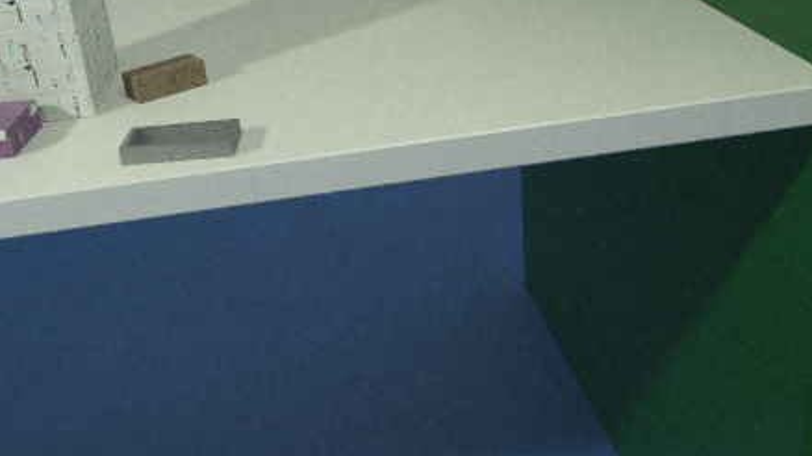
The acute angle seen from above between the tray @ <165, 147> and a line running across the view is 0°.
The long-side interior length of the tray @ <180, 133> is 0.070 meters.
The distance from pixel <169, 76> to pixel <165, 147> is 0.150 meters.
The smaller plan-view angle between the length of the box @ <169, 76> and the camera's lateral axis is 36°.
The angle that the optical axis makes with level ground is 26°.
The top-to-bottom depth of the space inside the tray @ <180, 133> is 0.008 meters.
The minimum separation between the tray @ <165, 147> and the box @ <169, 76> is 0.090 meters.
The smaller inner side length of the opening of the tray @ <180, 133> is 0.032 meters.
